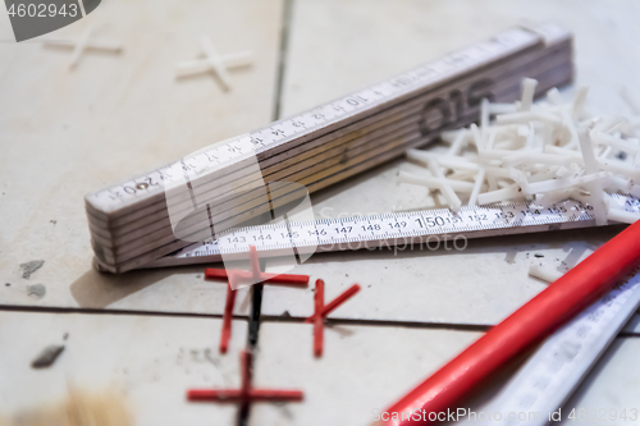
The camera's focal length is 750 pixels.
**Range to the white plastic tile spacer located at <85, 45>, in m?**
approximately 0.384m

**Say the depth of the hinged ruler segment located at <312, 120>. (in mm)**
approximately 297mm

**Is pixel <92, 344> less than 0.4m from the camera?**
yes

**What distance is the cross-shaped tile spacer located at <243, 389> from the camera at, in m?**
approximately 0.249m

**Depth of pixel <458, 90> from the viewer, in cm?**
approximately 32.7cm

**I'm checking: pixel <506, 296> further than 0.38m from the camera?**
no

